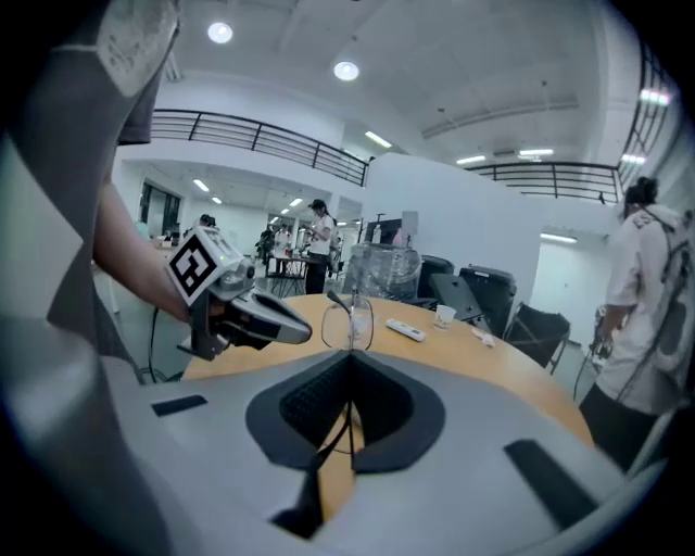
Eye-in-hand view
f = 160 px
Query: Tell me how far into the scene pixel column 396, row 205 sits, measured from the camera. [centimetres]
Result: roughly 319.7 cm
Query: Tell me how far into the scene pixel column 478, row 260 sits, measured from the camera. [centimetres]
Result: roughly 181.2 cm
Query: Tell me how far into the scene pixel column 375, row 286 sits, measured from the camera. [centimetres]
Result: roughly 146.6 cm
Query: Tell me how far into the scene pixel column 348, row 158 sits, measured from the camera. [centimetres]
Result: roughly 429.6 cm
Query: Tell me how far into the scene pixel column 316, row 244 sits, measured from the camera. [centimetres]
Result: roughly 236.1 cm
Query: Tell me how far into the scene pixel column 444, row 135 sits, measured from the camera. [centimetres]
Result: roughly 414.0 cm
